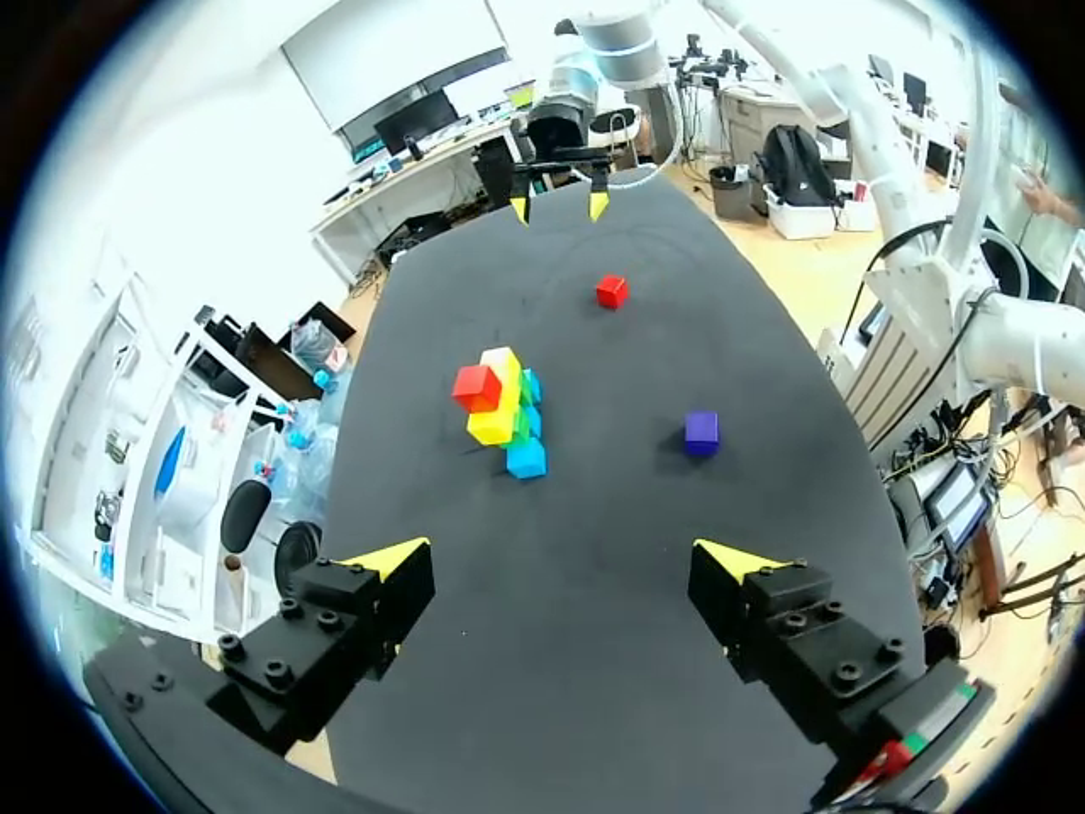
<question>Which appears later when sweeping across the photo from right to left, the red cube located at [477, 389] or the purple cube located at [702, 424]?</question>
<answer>the red cube</answer>
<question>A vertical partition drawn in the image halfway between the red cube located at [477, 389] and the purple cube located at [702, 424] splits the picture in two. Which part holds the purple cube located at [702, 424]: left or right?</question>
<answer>right</answer>
